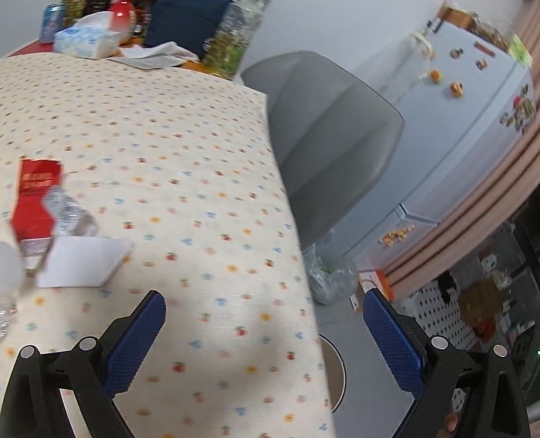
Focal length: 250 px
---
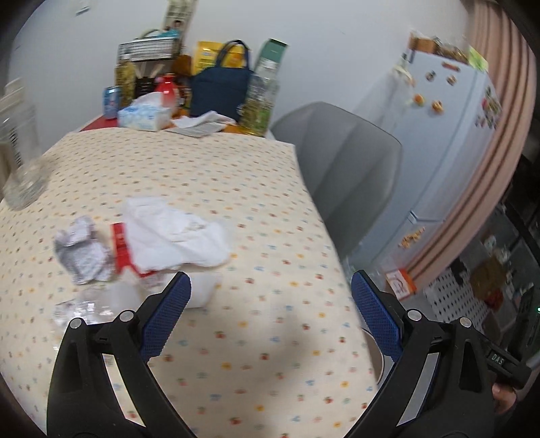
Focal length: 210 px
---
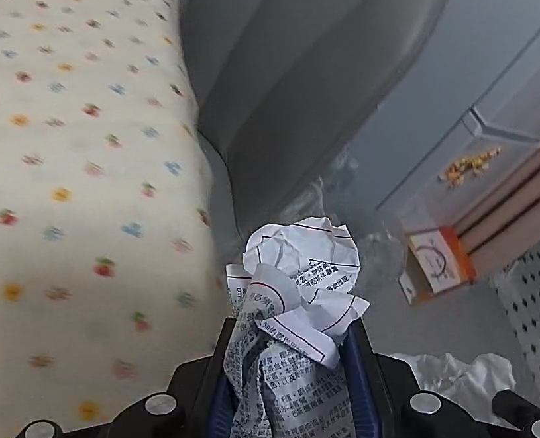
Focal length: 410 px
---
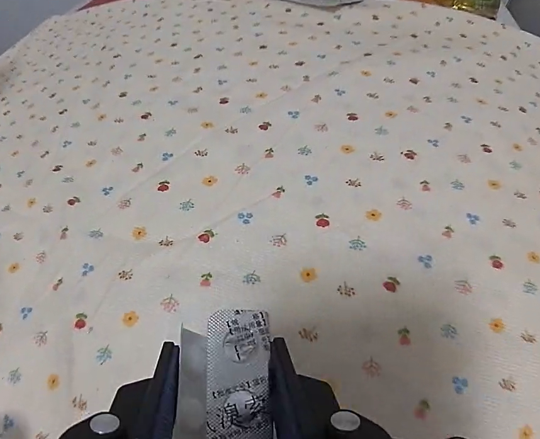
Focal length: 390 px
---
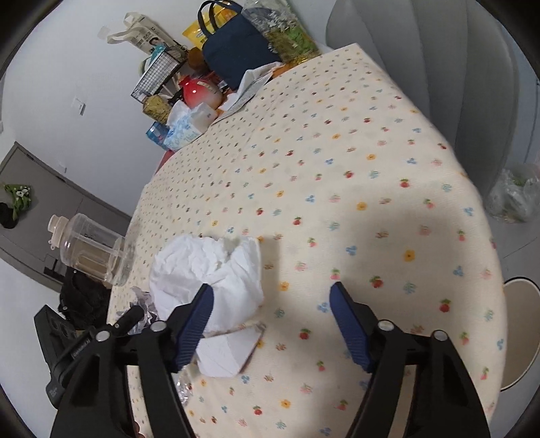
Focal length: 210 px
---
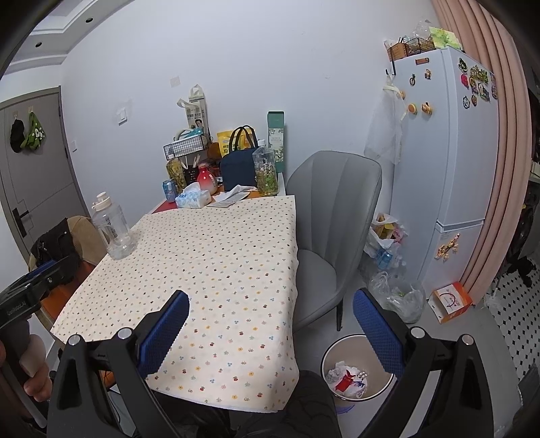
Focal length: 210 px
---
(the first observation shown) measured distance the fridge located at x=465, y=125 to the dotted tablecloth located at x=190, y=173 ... 98 cm
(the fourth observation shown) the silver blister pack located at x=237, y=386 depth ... 10 cm
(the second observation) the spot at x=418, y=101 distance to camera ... 74 cm
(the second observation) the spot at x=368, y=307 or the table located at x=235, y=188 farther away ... the table located at x=235, y=188
